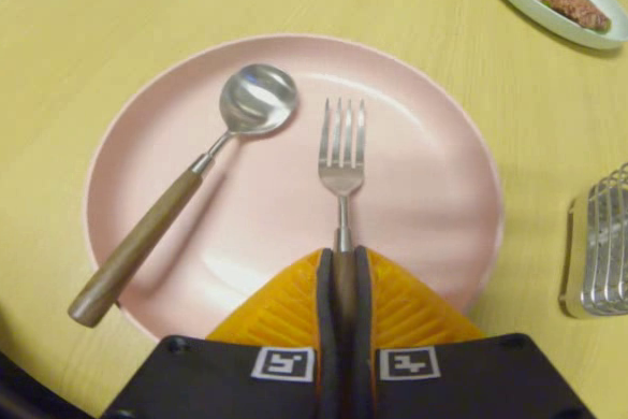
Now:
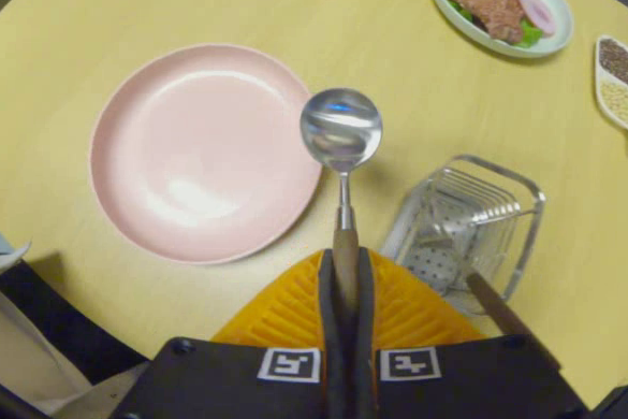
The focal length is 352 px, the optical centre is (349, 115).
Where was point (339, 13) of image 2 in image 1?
[412, 9]
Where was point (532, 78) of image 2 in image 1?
[612, 69]
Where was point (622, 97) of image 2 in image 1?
out of view
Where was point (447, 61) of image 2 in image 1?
[542, 56]
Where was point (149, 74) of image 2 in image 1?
[182, 78]
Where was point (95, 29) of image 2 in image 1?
[85, 37]
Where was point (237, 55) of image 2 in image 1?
[315, 48]
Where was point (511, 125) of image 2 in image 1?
[620, 116]
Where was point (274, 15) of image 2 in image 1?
[336, 11]
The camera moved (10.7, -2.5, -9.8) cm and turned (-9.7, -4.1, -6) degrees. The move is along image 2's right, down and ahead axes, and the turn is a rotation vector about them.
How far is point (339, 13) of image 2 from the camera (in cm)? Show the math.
In image 1: (412, 9)
Lens distortion: too large to triangulate
Depth by eye ≈ 38.3 cm
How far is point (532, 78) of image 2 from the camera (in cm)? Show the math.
In image 1: (612, 69)
Lens distortion: too large to triangulate
Depth by eye ≈ 36.8 cm
